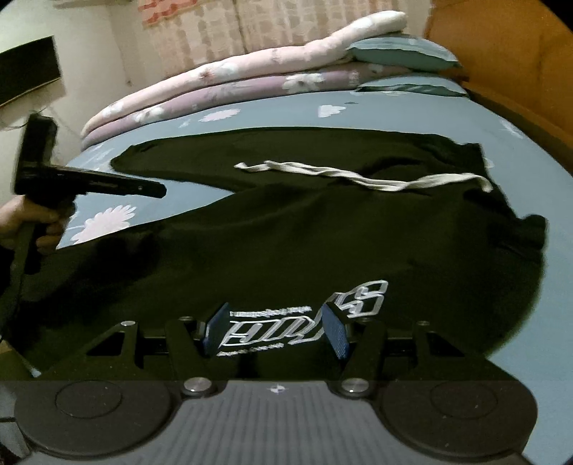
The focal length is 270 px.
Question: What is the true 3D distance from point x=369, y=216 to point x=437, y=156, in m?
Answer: Approximately 0.170 metres.

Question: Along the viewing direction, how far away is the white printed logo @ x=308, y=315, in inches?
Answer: Approximately 7.6 inches.

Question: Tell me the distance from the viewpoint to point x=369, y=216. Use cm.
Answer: Approximately 25.2 centimetres.

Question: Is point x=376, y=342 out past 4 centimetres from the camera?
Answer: Yes.

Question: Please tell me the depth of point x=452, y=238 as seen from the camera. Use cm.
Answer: Approximately 18.7 centimetres.

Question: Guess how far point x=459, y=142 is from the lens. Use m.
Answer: Approximately 0.387 metres.

